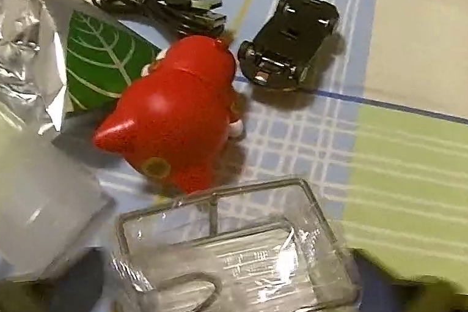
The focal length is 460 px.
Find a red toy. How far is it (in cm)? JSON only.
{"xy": [172, 122], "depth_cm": 16.8}
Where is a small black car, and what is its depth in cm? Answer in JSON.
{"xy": [278, 58], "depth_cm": 20.9}
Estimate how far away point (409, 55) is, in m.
0.23
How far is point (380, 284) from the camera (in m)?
0.10
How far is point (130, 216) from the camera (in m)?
0.13
